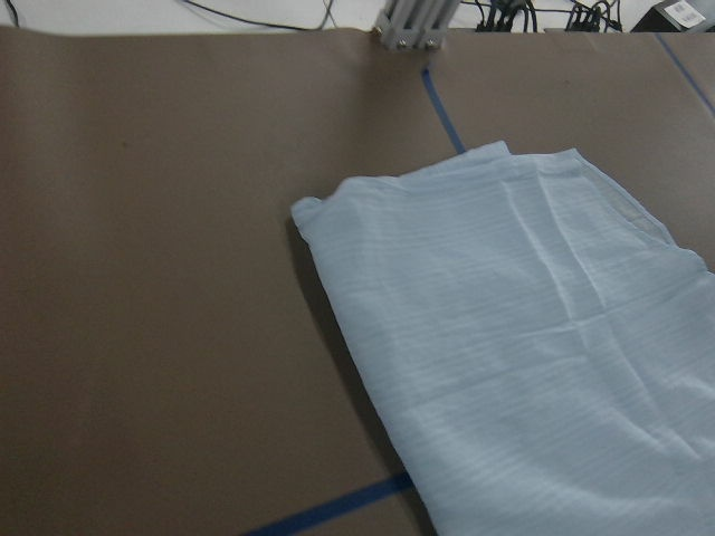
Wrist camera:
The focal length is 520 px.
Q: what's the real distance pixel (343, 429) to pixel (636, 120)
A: Approximately 0.462 m
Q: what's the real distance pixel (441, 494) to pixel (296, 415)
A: Approximately 0.100 m
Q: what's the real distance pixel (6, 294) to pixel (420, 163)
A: Approximately 0.320 m
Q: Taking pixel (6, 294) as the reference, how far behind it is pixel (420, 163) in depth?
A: Approximately 0.132 m
